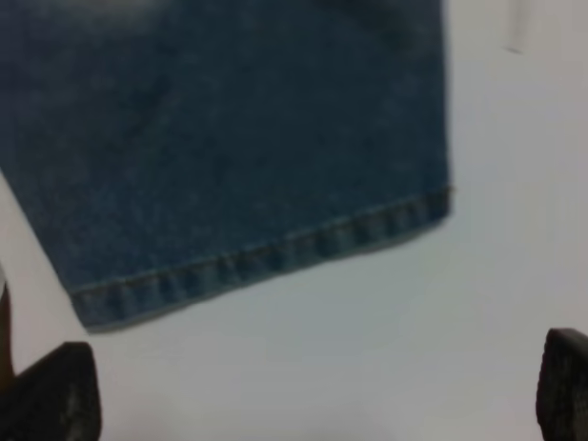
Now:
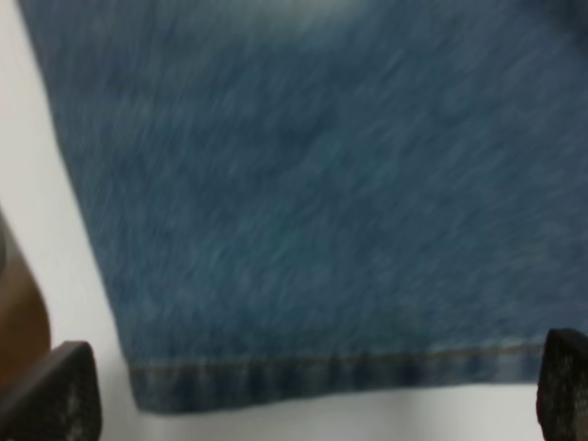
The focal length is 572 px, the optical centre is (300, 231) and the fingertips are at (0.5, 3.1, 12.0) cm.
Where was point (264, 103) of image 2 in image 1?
[119, 78]
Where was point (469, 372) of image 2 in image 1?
[319, 250]
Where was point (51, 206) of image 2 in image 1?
out of view
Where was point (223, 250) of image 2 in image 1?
[117, 194]
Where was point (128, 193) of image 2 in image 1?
[39, 162]
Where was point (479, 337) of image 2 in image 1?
[319, 221]
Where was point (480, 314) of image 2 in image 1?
[314, 204]
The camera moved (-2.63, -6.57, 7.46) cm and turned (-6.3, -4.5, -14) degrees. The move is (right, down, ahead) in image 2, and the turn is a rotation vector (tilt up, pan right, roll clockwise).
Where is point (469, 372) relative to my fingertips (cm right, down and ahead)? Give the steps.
In image 1: (319, 250)
Lens distortion: small
Without the rotation = (319, 250) rotated by (6.3, 4.5, 14) degrees = (366, 197)
Parallax in y = 197 − 372 = -175 px
Pixels from centre = 197 − 231 = -34 px
Depth = (focal length × move down − pixels from centre × move ahead) / parallax = (572 × (-6.57) − (-34) × 7.46) / (-175) = (-3758.04 − (-253.64)) / (-175) = -3504.4 / (-175) = 20.0 cm
Right of the camera = (x − centre x) × depth / focal length = (469 − 300) × 20.0 / 572 = 5.9 cm
Down from the camera = (y − centre y) × depth / focal length = (372 − 231) × 20.0 / 572 = 4.9 cm
Offset = (right, down, depth) − fingertips = (5.9, 4.9, 20.0) − (0.5, 3.1, 12.0) = (5.4, 1.8, 8.0) cm
Between the fingers? no
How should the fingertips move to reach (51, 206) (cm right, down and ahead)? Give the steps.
In image 1: out of view, so can't triangulate
Estimated depth ≈ 16.5 cm
Right of the camera = (x − centre x) × depth / focal length = (51 − 300) × 16.5 / 572 = -7.2 cm
Down from the camera = (y − centre y) × depth / focal length = (206 − 231) × 16.5 / 572 = -0.7 cm
Offset = (right, down, depth) − fingertips = (-7.2, -0.7, 16.5) − (0.5, 3.1, 12.0) = (-7.7, -3.8, 4.5) cm
Between the fingers? no
